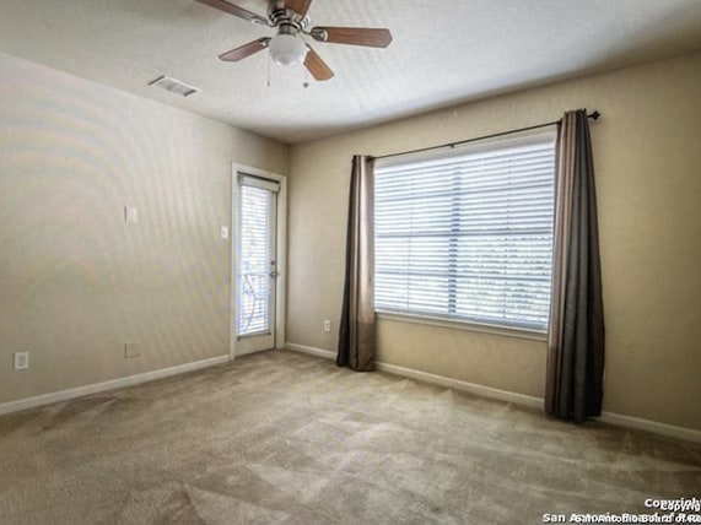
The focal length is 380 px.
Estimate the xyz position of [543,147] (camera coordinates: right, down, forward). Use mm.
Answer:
(1588, -947, 3107)

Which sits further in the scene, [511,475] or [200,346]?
[200,346]

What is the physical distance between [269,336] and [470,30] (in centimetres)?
388

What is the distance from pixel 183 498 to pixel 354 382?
201 centimetres

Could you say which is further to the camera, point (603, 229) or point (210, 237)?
point (210, 237)

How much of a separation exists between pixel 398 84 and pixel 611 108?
1.62 meters

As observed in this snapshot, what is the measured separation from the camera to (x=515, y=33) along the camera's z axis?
7.85 ft

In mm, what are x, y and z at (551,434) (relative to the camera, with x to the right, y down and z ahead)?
(1396, 1197, 2614)

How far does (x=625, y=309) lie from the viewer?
9.07 feet

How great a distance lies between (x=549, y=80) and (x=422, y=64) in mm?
1060

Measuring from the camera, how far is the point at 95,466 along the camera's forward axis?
83.4 inches

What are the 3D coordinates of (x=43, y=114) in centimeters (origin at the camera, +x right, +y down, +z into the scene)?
(-239, -115, 292)

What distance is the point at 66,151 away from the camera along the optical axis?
9.98ft

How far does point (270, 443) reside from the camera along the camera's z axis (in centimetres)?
243

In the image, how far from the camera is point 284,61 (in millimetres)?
2046

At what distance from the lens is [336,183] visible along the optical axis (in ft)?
14.7

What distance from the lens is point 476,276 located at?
3430 mm

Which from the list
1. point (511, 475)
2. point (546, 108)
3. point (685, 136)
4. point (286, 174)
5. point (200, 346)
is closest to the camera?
point (511, 475)

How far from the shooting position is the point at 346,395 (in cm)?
331

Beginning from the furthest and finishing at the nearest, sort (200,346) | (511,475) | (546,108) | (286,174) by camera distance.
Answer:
1. (286,174)
2. (200,346)
3. (546,108)
4. (511,475)

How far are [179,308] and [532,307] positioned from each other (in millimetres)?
3334

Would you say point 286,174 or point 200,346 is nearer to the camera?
point 200,346

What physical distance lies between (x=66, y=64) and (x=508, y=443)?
4220 mm
